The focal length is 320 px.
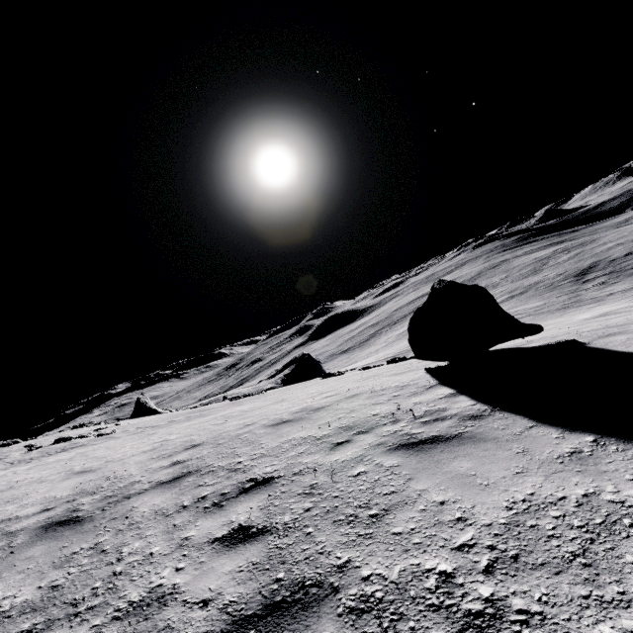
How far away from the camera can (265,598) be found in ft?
7.88

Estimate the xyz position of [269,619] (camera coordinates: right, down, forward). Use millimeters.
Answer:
(-328, 2120, 2213)

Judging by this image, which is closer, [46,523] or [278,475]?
[278,475]

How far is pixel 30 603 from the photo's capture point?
324cm

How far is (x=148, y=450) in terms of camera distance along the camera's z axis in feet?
29.6

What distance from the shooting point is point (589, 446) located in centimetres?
299

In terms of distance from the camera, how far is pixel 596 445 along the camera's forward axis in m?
2.97

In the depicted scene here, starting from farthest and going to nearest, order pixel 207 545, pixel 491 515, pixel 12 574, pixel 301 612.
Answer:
pixel 12 574, pixel 207 545, pixel 491 515, pixel 301 612

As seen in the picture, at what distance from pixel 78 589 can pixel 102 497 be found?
305 cm

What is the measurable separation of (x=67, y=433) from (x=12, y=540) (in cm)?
2656

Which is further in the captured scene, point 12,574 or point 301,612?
point 12,574

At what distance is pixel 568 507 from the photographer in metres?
2.37

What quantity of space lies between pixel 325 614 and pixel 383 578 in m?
0.46

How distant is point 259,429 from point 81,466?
6349 millimetres

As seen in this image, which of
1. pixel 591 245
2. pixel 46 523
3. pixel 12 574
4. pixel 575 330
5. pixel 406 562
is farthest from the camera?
pixel 591 245

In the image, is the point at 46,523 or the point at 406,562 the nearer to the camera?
the point at 406,562

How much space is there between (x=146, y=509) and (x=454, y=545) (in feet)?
14.3

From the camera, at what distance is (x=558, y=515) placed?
2328 mm

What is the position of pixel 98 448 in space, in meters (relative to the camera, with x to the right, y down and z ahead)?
(-9.01, 5.45, 13.07)

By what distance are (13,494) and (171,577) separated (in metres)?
8.36

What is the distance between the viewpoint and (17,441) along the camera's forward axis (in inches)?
984

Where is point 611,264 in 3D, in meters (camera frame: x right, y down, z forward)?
(31.77, -5.59, 34.06)

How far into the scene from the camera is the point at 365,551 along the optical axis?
2561 mm
